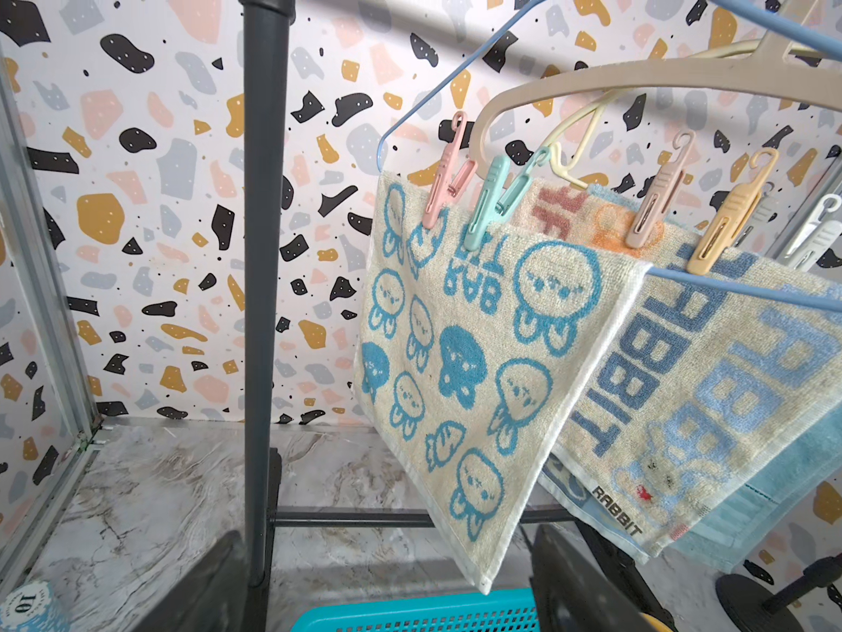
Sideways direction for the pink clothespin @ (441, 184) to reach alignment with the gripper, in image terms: left.
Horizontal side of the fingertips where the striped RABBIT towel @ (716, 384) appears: right
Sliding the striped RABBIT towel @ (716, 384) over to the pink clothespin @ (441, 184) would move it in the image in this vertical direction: up.
